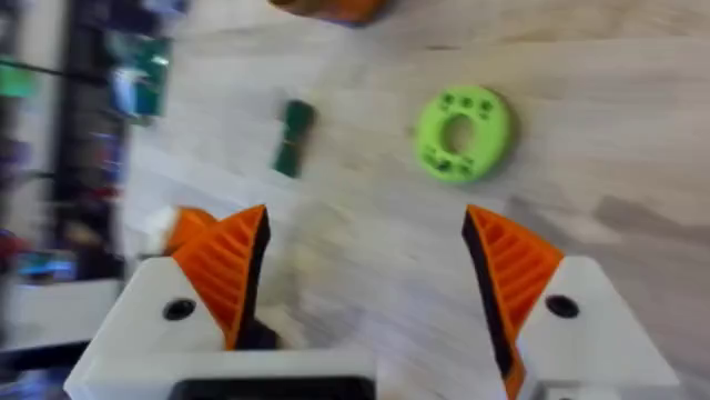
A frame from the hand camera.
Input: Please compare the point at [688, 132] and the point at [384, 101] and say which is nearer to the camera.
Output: point at [688, 132]
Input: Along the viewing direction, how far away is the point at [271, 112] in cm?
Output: 57.1
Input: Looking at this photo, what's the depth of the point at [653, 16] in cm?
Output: 28.2
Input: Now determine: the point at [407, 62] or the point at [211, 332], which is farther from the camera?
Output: point at [407, 62]
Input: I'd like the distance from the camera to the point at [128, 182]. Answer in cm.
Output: 92.1
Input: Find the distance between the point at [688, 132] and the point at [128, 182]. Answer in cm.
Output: 99.0
